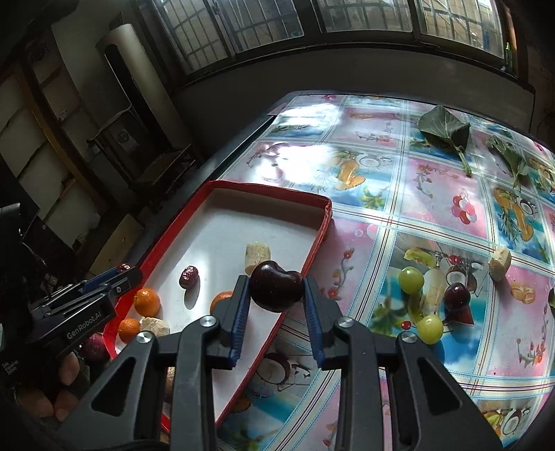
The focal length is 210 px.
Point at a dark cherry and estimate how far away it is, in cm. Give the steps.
Pixel: (276, 286)
Edge pixels: (250, 276), (300, 299)
Size in the image = sqrt((300 - 250)^2 + (299 - 276)^2) = 55 px
Physical size ≈ 3.0 cm
Distance = focal length * physical size / size in the image = 210 * 3.0 / 55 = 11.5 cm
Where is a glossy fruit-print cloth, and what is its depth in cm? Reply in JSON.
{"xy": [433, 201], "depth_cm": 21.1}
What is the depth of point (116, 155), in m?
1.169
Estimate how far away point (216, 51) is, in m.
1.273
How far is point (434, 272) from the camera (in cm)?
16.5
